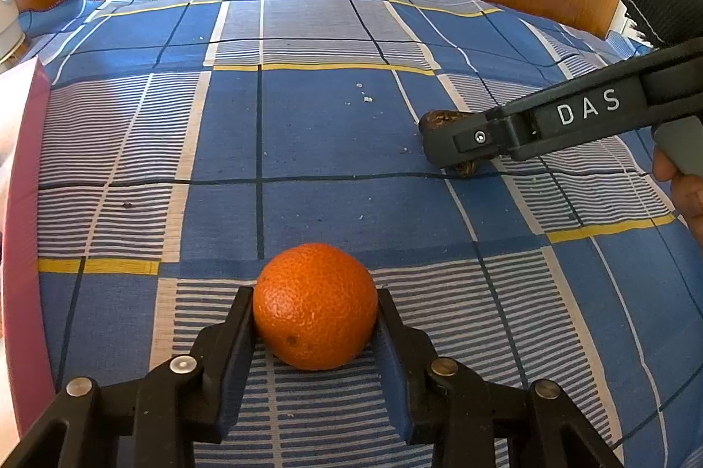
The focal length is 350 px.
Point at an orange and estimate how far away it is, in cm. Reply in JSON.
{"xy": [315, 299], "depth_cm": 9.5}
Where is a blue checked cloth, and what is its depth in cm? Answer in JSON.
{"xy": [226, 128], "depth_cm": 18.9}
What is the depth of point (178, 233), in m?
0.142
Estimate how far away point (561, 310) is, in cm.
12.4
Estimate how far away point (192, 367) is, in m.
0.072
